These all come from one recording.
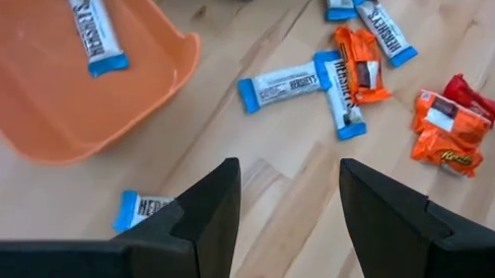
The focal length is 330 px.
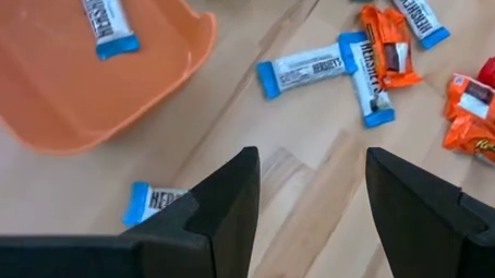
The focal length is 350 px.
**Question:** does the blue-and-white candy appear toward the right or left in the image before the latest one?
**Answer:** left

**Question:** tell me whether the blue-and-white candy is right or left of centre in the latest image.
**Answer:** left

